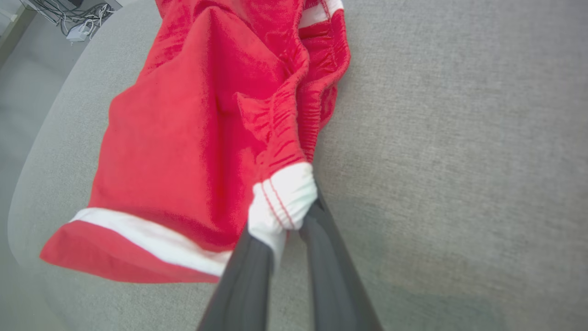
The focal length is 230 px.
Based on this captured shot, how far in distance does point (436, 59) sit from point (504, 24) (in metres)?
0.056

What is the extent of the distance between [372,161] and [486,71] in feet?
0.317

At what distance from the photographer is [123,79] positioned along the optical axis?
0.952ft

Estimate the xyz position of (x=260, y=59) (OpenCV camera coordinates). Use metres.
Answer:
(-0.021, -0.070, 0.150)

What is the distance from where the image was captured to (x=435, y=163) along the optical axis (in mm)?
137

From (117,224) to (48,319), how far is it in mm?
255

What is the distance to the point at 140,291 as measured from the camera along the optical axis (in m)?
0.187

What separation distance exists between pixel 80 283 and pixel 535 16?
1.501ft

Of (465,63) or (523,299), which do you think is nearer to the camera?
(523,299)

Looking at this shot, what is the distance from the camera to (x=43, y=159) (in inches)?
12.13

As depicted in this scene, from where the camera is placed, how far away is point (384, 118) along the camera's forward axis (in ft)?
0.510

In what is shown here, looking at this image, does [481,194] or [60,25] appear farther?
[60,25]

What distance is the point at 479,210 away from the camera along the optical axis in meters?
0.122

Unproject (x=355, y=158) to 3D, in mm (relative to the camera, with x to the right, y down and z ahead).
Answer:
(44, -3, 154)

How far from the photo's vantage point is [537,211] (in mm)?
113

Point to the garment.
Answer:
(192, 137)

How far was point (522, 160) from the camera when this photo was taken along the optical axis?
0.400 feet

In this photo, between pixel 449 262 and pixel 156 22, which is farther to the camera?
pixel 156 22
